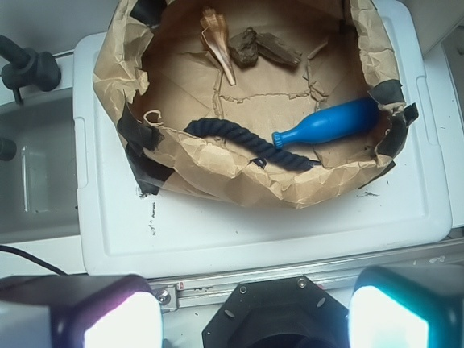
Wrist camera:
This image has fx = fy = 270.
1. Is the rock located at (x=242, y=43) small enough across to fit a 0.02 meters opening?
nope
